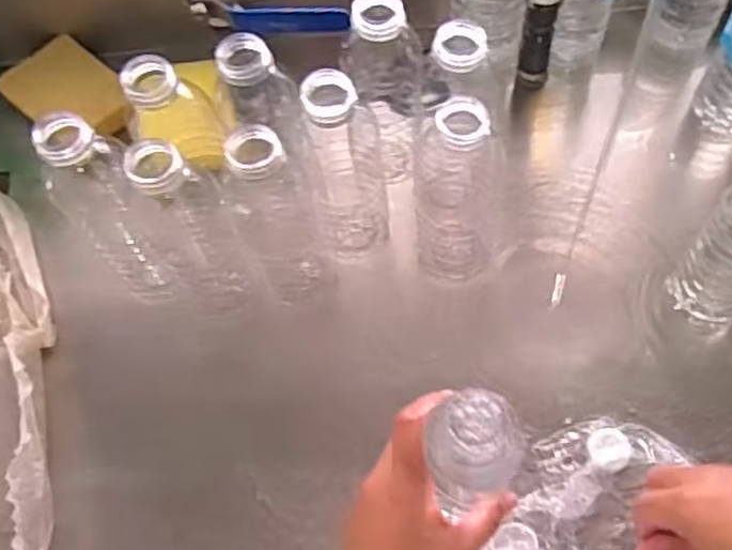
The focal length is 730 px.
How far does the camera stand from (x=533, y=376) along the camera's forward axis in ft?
1.78

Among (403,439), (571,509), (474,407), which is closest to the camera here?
(474,407)

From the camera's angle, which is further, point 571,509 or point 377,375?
point 377,375

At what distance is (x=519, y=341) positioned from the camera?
21.72 inches

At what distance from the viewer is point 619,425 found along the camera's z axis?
507 millimetres

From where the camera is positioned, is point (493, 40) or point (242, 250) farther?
point (493, 40)

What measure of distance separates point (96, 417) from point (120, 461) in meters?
0.04

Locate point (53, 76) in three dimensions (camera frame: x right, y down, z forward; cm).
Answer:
(-27.4, -17.4, 69.4)

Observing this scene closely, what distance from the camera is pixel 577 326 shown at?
551 millimetres

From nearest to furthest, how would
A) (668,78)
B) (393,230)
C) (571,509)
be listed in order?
(571,509) < (393,230) < (668,78)

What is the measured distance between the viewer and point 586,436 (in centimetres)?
50.8

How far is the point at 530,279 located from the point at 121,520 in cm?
35.2

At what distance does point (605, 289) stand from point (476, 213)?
4.66 inches

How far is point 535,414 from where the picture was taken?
52.9cm

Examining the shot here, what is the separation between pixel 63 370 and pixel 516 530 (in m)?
0.36

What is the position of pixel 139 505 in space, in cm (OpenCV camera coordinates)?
(-16.2, 16.7, 53.9)

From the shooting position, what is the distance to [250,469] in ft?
1.73

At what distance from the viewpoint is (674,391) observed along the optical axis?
52.2 cm

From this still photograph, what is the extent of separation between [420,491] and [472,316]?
7.60 inches

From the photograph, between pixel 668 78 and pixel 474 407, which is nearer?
pixel 474 407

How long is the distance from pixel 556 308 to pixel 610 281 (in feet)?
0.16

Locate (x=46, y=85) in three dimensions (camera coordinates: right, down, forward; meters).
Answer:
(-0.277, -0.165, 0.686)

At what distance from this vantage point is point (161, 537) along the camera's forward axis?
0.53m
